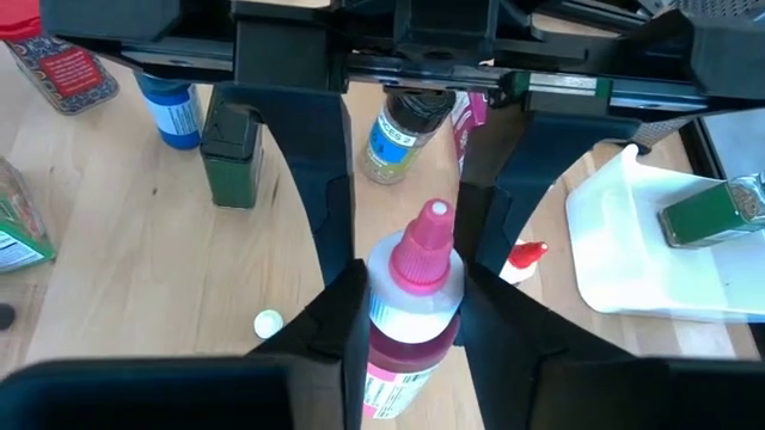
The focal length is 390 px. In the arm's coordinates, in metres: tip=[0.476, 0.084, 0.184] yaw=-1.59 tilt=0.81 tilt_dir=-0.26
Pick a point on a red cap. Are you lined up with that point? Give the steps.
Red cap: at (423, 249)
Spot straight below the gripper: (418, 278)
Gap right in the picture ≈ -0.007 m
Gap up in the picture ≈ 0.001 m
Picture right, in the arm's axes = (cos(yaw), sin(yaw)) = (cos(-1.59), sin(-1.59)) = (-0.019, -1.000)
Picture up, in the arm's axes = (-sin(yaw), cos(yaw)) = (1.000, -0.019)
Move = gap right × picture right + gap up × picture up = -0.007 × (-0.019, -1.000) + 0.001 × (1.000, -0.019) = (0.001, 0.007) m
New position = tip + move = (0.476, 0.084) + (0.001, 0.007) = (0.477, 0.091) m
Length of the move = √(0.001² + 0.007²) = 0.007 m
Lined up (within 0.02 m)? 0.007 < 0.02, so yes
